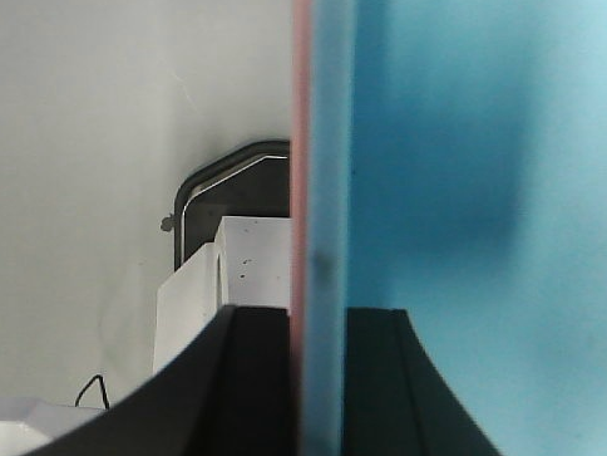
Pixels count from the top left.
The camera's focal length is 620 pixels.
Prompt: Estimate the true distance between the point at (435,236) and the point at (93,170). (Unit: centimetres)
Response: 85.7

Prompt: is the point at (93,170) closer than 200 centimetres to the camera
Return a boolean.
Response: True

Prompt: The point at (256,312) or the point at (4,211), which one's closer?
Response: point at (256,312)

